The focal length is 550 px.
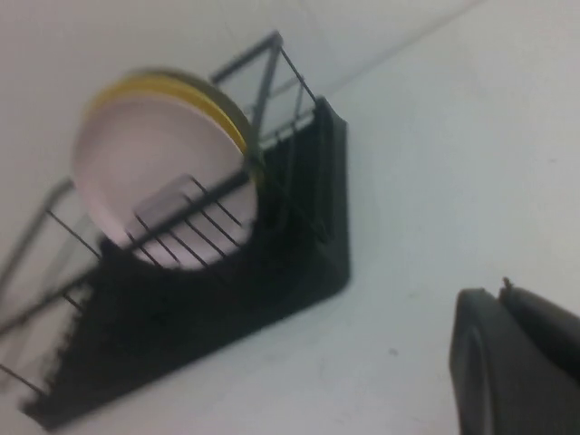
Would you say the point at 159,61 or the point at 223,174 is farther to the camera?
the point at 159,61

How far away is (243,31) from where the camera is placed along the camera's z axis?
740 mm

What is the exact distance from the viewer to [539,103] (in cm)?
44.4

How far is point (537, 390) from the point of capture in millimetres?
75

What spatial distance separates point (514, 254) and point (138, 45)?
596 mm

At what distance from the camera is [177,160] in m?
0.543

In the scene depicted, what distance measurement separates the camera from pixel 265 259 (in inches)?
17.76

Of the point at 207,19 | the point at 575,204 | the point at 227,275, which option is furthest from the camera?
the point at 207,19

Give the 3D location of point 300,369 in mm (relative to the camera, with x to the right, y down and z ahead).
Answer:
(13, 110, 413)

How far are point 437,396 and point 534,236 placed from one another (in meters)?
0.120

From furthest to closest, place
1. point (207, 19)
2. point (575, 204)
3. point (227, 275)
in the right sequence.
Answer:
1. point (207, 19)
2. point (227, 275)
3. point (575, 204)

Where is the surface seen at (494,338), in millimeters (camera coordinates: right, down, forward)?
(35, 19, 91)

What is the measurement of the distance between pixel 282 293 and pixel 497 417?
383 mm

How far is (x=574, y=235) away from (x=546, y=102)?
15.3 centimetres

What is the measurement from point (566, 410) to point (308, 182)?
1.425ft

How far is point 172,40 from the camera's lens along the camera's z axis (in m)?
0.752

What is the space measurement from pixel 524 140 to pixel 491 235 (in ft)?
0.319

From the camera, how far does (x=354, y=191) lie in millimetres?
533

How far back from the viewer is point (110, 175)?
0.560m

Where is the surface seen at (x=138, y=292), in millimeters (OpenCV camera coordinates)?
(-164, 78, 624)

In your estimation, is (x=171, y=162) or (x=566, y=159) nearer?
(x=566, y=159)

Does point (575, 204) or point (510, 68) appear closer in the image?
point (575, 204)

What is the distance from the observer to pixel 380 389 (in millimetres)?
350
